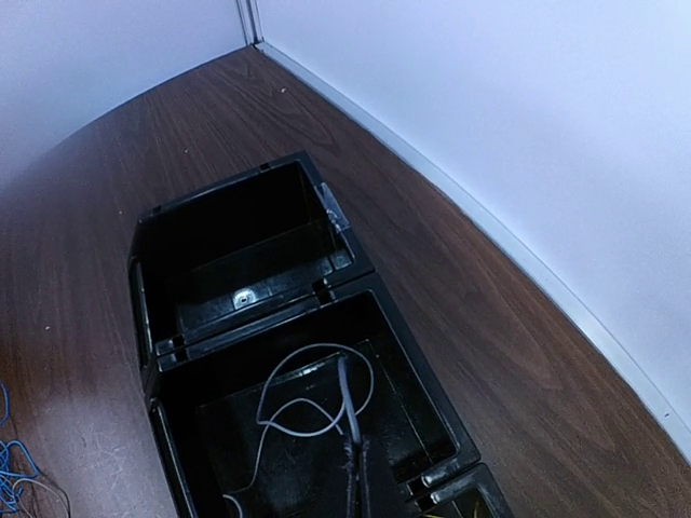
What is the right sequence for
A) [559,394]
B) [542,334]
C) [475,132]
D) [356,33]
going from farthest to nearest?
[356,33] > [475,132] > [542,334] > [559,394]

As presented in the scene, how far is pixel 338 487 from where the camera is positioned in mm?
66

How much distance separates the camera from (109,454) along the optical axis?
22.0cm

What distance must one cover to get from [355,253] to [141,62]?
0.59 m

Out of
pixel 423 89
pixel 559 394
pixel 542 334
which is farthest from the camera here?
pixel 423 89

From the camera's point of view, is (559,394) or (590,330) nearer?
(559,394)

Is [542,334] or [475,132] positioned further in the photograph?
[475,132]

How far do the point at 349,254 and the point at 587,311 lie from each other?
0.746 ft

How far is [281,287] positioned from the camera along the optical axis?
29.7cm

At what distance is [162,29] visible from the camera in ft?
1.63

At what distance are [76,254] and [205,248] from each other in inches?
7.28

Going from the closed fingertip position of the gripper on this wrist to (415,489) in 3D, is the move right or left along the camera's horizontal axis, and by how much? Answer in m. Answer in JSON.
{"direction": "right", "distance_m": 0.029}

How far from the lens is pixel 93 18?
0.40 metres

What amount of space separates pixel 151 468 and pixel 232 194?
0.729 ft

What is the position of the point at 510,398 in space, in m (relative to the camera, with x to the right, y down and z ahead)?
(0.118, 0.105, 0.240)

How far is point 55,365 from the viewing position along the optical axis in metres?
0.26

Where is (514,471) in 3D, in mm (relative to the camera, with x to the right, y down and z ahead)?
(115, 151, 210)

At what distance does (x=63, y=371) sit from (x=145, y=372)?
0.14m

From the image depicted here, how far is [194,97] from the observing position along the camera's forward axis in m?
0.48

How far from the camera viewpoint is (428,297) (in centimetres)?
28.9

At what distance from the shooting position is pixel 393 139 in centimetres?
41.0

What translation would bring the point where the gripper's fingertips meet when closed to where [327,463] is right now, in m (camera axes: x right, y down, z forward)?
(-0.017, 0.086, 0.129)

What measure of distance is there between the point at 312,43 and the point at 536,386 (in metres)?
0.50

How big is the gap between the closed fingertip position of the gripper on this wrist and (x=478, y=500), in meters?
0.10

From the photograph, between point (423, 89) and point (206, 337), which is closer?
point (206, 337)

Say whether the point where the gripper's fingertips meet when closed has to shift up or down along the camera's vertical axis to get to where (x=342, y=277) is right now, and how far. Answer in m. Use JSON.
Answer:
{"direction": "up", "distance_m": 0.042}

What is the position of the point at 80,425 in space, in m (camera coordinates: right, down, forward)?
(-0.232, 0.145, 0.231)
